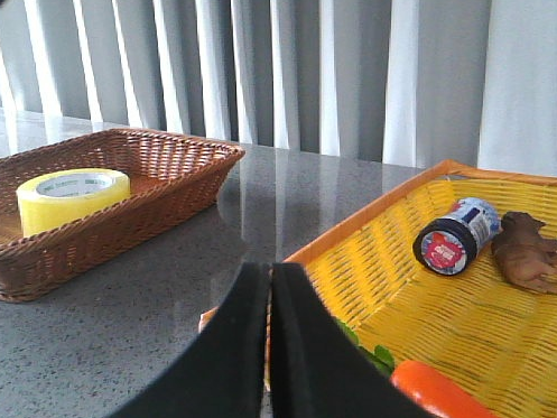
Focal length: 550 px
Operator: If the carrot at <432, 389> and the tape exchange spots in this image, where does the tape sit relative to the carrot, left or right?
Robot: Right.
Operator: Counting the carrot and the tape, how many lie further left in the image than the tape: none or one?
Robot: None.
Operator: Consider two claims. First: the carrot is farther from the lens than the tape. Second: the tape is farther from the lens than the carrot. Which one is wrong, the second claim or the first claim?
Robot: The first claim.
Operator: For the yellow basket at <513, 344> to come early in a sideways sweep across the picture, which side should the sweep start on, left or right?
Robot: Right.
